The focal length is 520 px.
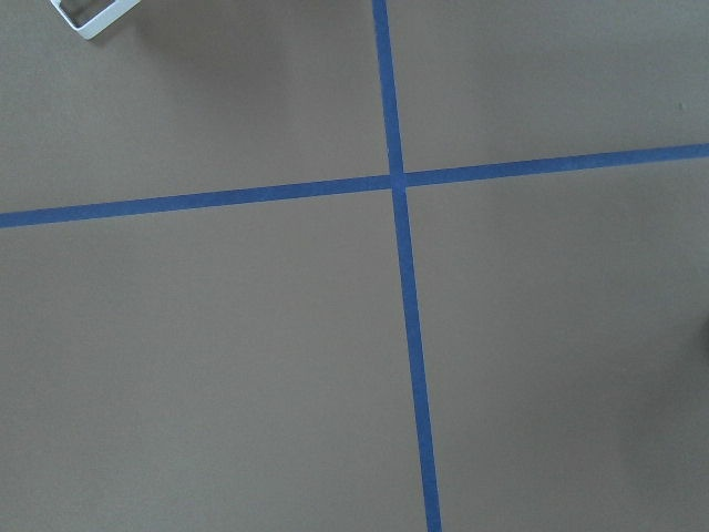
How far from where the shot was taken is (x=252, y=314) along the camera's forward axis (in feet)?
1.183

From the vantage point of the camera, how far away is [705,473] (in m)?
0.365

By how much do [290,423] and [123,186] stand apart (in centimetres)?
20.3

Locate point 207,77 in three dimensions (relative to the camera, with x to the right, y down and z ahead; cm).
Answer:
(-10.3, -13.4, 36.0)

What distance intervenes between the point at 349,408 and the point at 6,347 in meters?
0.244

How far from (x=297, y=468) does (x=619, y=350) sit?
0.793 feet

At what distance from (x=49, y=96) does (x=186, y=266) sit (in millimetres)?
152

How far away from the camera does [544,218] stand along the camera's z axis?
36.3cm

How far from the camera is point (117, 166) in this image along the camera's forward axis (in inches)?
14.15

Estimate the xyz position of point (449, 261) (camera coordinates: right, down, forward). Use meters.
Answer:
(0.066, -0.006, 0.363)

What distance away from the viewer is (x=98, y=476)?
360 mm

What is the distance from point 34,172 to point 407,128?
262 mm

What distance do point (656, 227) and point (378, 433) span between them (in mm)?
245

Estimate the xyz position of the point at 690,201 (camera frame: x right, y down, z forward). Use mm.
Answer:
(238, -48, 364)

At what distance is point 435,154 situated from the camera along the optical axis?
362 millimetres

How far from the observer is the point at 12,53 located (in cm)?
35.8

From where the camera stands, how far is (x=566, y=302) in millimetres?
364

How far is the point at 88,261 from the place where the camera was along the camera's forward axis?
359 mm
